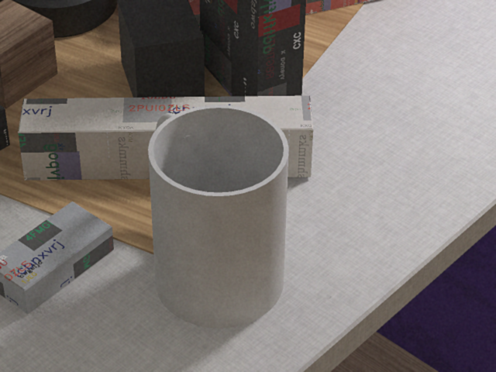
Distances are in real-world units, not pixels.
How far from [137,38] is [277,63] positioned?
0.335ft

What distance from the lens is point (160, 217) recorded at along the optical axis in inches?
32.01

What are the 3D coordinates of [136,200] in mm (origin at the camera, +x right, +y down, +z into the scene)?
(-77, 10, 936)

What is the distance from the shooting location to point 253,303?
845mm

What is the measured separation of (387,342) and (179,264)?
1.15 meters

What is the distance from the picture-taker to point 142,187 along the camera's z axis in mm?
945

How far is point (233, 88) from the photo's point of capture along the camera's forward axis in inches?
39.79

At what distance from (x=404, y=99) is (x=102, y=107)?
0.23 meters

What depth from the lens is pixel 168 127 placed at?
0.83 metres

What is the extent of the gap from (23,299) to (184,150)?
0.449ft

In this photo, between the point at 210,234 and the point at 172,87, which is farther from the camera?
the point at 172,87

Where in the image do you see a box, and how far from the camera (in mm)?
(53, 256), 866 mm

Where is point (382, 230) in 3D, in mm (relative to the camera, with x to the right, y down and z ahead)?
(90, 30, 918)

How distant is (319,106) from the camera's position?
1017 mm

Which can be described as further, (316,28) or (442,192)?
(316,28)

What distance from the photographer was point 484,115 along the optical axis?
3.314 ft

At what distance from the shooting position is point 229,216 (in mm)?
788

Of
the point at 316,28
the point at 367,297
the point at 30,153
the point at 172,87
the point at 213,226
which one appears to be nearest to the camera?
the point at 213,226
